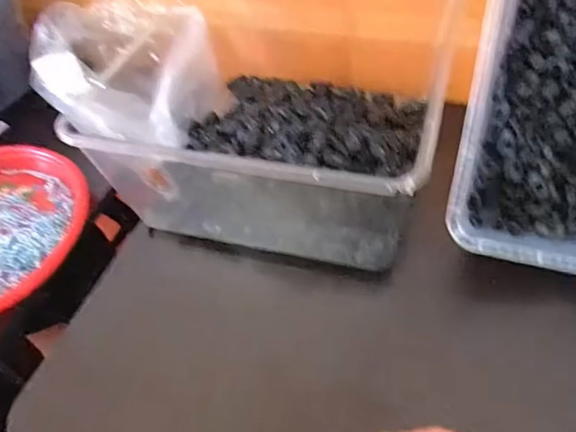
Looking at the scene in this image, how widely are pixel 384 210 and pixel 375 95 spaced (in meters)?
0.214

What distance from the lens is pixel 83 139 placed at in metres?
0.433

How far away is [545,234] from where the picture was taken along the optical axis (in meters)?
0.403

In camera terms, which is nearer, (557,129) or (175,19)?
(557,129)

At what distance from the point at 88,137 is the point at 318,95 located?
0.278 meters

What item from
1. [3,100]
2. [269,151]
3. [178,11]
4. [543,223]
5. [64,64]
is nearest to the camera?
[543,223]

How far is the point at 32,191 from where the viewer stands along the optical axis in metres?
0.598

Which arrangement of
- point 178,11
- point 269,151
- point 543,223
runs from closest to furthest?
point 543,223 → point 269,151 → point 178,11

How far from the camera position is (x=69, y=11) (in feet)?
2.151

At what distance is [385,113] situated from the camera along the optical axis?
0.577 meters

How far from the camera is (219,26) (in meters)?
0.639

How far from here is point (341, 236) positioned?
1.482ft

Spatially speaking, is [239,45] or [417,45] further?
[239,45]

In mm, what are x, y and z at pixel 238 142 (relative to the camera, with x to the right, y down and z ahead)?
(-51, -76, 524)

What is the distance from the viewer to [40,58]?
630 millimetres

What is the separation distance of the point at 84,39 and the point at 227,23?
0.210m

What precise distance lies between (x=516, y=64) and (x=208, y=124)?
13.25 inches

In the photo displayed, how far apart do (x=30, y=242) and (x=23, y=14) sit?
1.157 feet

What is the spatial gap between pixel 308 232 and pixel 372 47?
0.896 feet

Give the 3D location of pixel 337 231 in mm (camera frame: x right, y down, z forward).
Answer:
(45, 14, 451)

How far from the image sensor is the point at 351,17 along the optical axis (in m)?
0.588

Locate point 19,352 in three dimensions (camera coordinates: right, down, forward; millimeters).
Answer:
(-315, 160, 608)

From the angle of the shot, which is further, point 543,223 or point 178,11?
point 178,11
